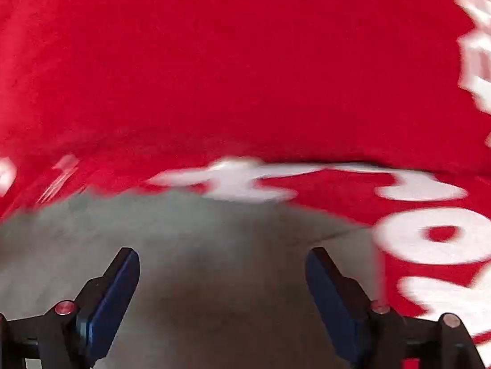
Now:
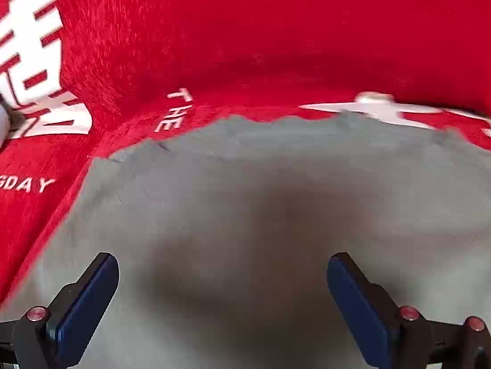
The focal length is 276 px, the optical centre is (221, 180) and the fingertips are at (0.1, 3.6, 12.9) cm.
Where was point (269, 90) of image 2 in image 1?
[122, 162]
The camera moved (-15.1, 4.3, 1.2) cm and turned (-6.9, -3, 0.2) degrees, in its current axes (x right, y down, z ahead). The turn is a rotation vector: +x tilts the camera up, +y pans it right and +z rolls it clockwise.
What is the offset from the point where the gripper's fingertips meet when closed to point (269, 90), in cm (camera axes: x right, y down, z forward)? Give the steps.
In image 1: (122, 162)
Lens distortion: small
Without the rotation = (122, 162) rotated by (6.9, 3, -0.2) degrees = (137, 129)
Disparity in x = 137 − 269 = -132 px
Pixels from centre = 137 − 221 = -84 px
Depth = (focal length × move right − pixels from centre × move ahead) ÷ disparity = (276 × (-15.1) − (-84) × 1.2) ÷ (-132) = (-4167.6 − (-100.8)) ÷ (-132) = -4066.8 ÷ (-132) = 30.8 cm
Right of the camera ≈ 5.6 cm
Down from the camera ≈ -10.6 cm
From the fingertips = (right, down, depth) − fingertips = (5.6, -10.6, 30.8) − (0.1, 3.6, 12.9) = (5.5, -14.2, 17.9) cm
Between the fingers? no
